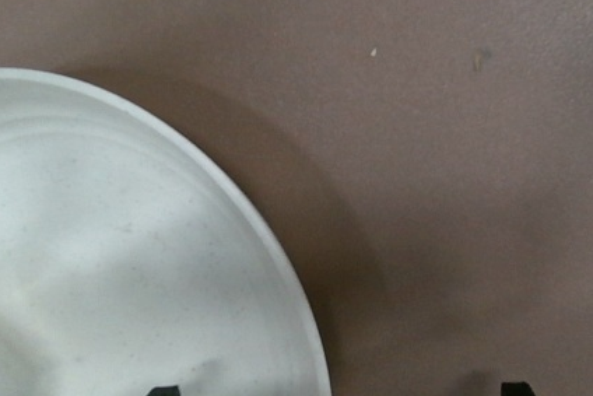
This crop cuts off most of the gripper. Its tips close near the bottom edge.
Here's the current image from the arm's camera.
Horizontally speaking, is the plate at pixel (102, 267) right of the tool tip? no
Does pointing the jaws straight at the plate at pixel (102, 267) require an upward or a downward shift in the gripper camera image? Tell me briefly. Up, in its own frame.
